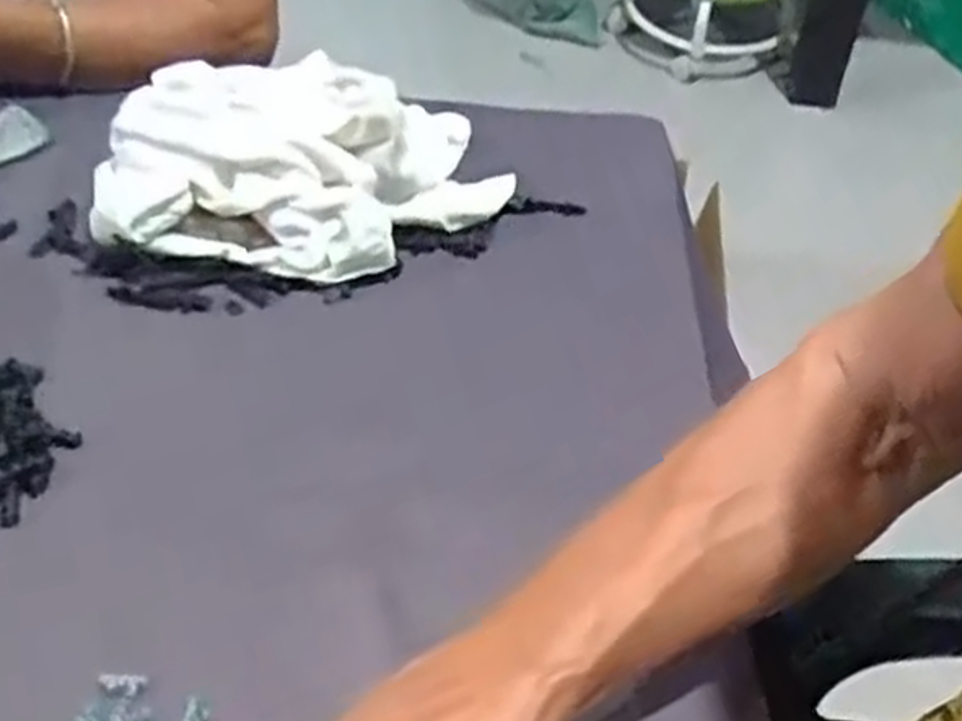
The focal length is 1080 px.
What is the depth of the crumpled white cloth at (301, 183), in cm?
58.6
